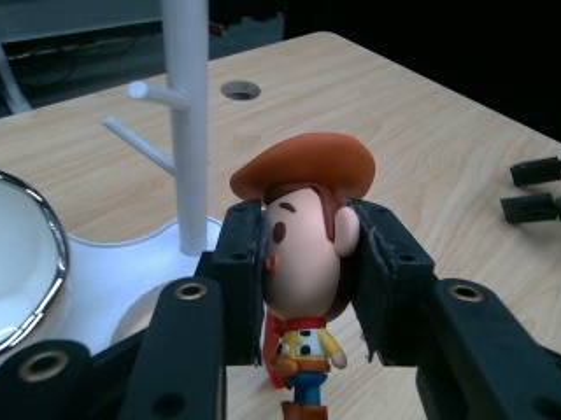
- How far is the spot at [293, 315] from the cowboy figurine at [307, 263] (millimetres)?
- 13 mm
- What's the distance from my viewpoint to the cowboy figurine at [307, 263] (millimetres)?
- 92 mm
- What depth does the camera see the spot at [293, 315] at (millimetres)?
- 93 mm
